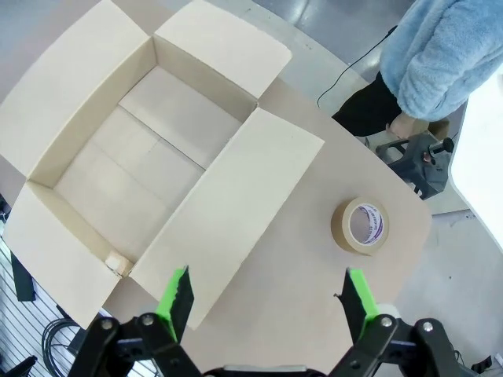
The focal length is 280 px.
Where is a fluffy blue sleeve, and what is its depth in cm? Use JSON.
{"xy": [461, 39], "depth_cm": 41.0}
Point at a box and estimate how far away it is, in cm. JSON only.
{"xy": [154, 162], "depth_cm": 51.2}
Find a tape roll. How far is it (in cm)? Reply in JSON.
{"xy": [360, 223], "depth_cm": 56.4}
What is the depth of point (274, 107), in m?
0.572
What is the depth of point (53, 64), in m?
0.359
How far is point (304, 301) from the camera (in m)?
0.518
